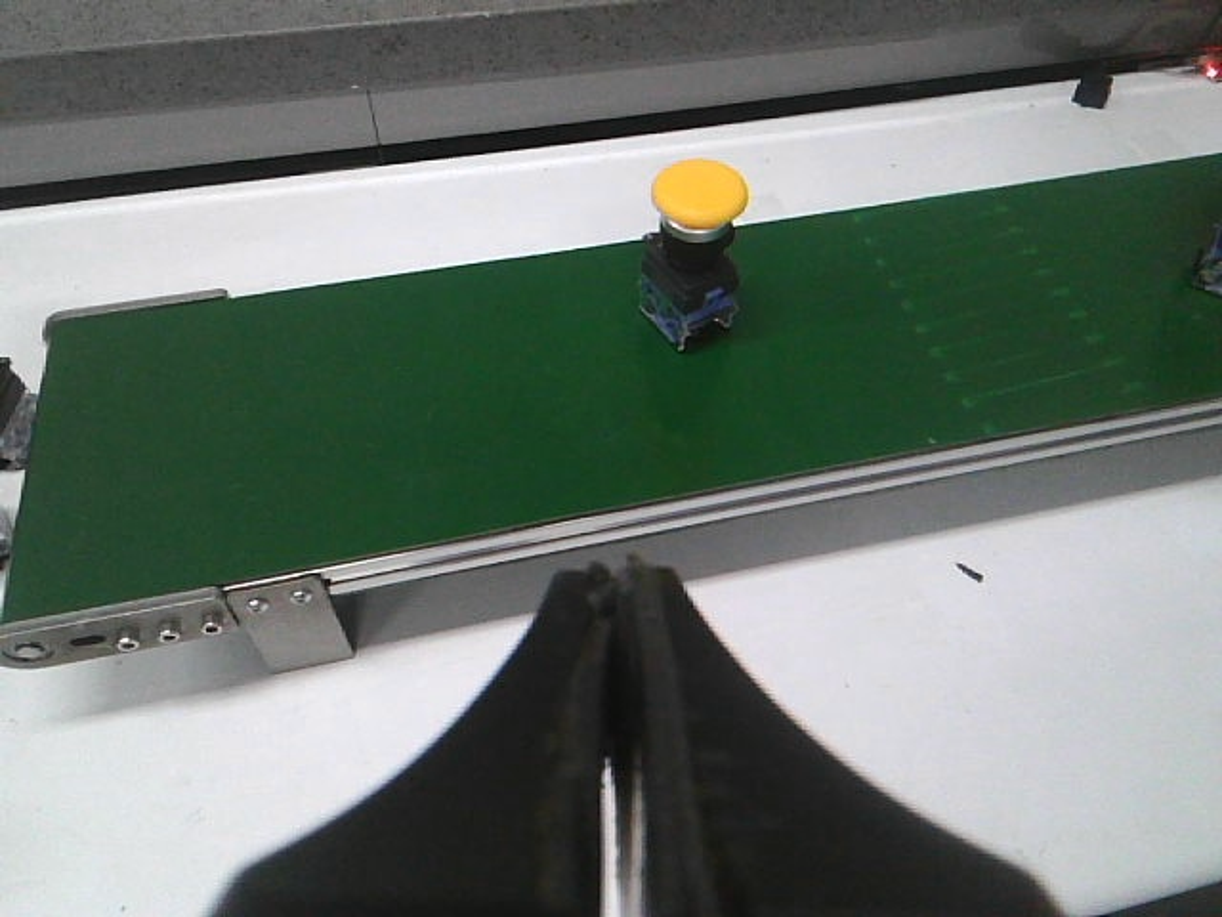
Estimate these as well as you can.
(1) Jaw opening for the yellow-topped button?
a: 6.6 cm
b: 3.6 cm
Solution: b
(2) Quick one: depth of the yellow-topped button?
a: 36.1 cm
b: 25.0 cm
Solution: a
